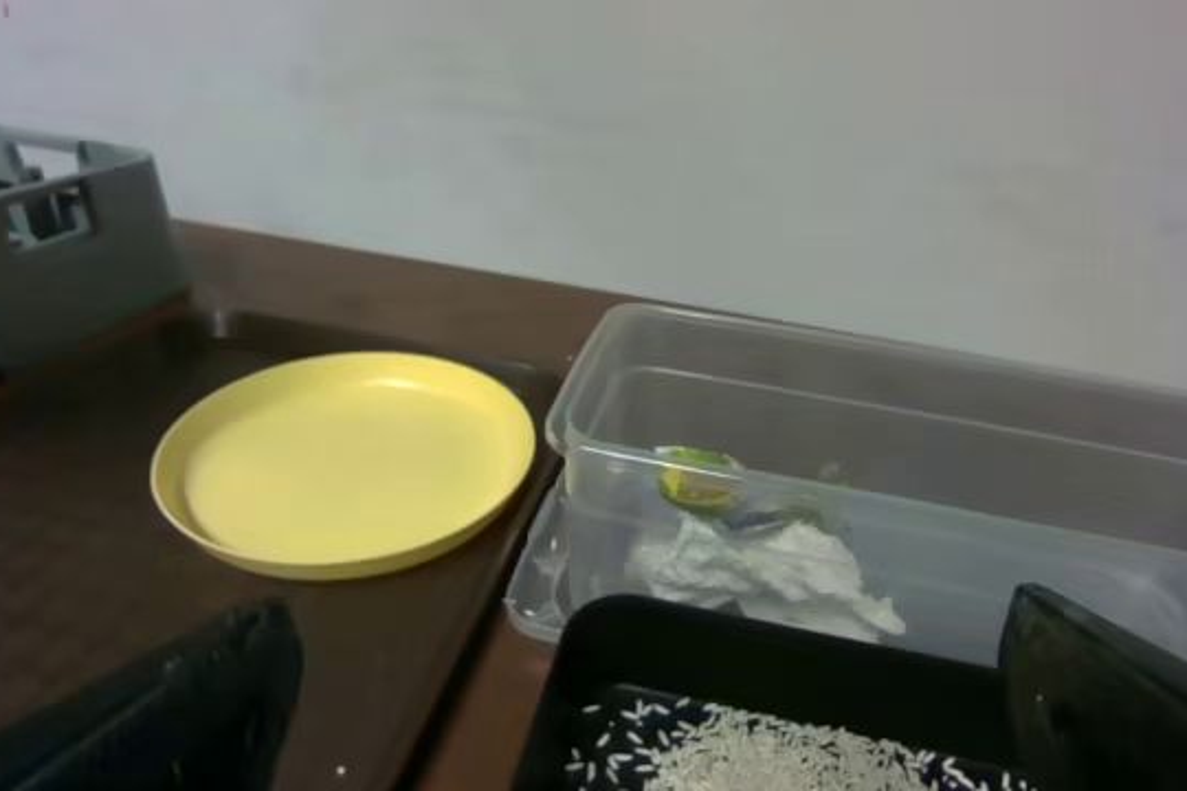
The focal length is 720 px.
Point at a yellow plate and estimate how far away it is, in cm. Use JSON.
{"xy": [341, 464], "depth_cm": 37.9}
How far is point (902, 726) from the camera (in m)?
0.27
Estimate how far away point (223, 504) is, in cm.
34.2
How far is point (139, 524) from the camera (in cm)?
33.0
